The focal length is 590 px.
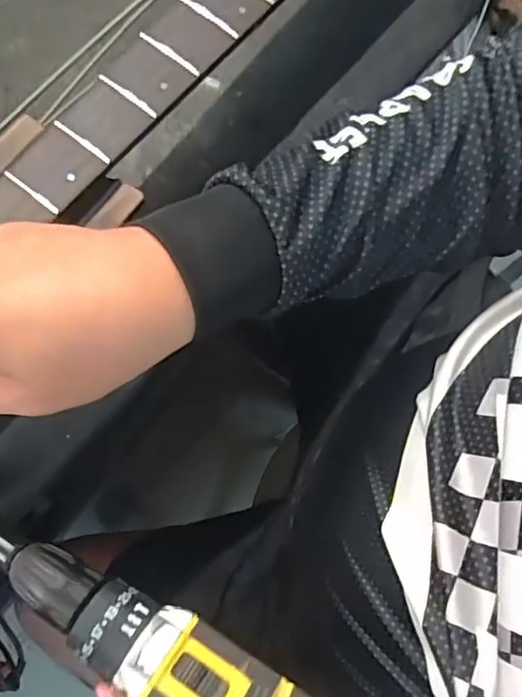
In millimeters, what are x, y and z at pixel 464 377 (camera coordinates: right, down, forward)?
(110, 22, 360)

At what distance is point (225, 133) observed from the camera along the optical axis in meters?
0.454

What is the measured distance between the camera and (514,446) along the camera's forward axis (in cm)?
28.0

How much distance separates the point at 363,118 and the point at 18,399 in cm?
22.6

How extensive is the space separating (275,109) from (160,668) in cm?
38.8

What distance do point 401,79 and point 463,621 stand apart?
388mm

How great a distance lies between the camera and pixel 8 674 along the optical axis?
22.31 inches

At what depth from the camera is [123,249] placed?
0.901 ft

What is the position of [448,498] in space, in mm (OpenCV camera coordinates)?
(94, 81, 314)

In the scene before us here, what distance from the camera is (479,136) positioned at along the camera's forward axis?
333mm

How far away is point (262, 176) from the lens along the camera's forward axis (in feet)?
0.989

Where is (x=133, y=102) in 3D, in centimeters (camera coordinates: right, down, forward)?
(-7.9, -13.7, 36.8)

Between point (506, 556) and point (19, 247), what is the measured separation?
25.4 cm

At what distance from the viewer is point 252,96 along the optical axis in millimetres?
469

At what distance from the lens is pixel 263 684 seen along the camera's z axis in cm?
26.3

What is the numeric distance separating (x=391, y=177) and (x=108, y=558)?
0.423 meters

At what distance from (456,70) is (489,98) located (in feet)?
0.081

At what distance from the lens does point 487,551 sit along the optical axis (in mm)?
297
